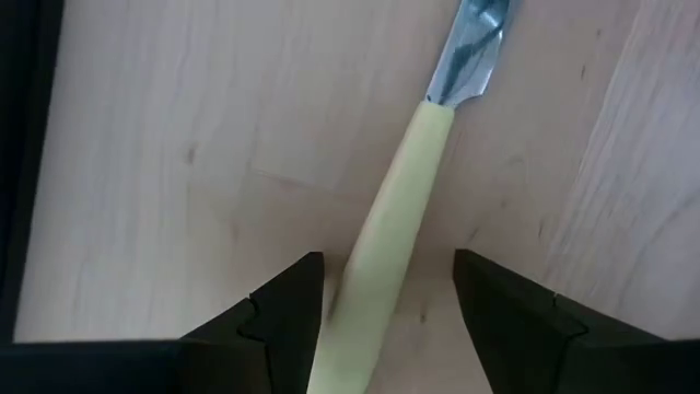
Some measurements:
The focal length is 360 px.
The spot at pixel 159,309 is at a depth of 0.113 metres.
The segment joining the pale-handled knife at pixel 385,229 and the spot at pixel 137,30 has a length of 0.092 metres.
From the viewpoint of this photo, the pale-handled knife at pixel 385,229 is 0.105 metres away.
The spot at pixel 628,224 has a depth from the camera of 0.103 metres.
